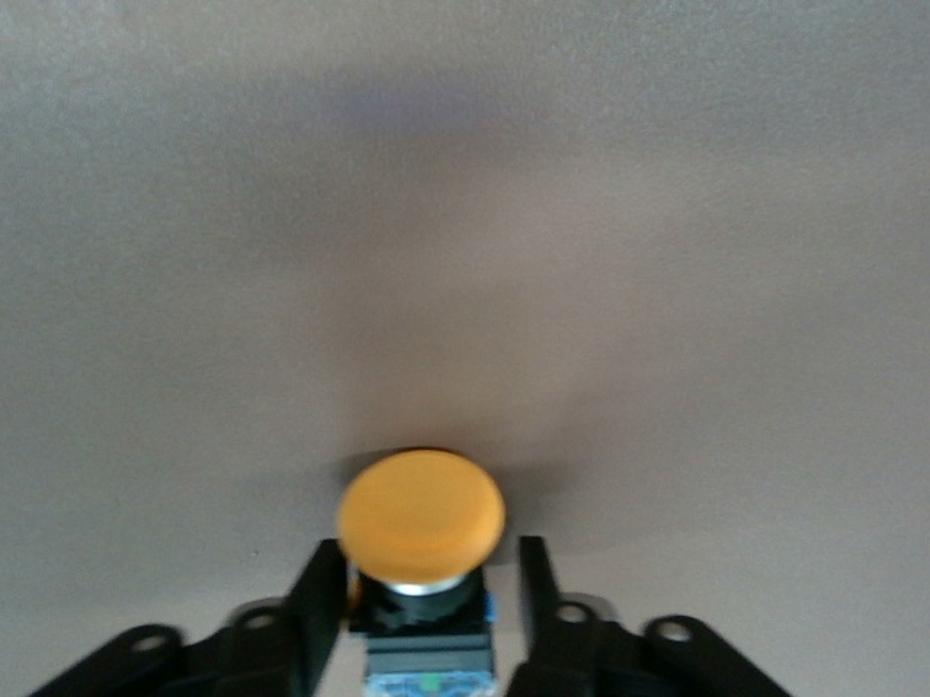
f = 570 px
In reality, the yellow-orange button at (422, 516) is 4 centimeters wide.
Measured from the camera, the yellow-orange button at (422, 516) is 13 centimeters away.
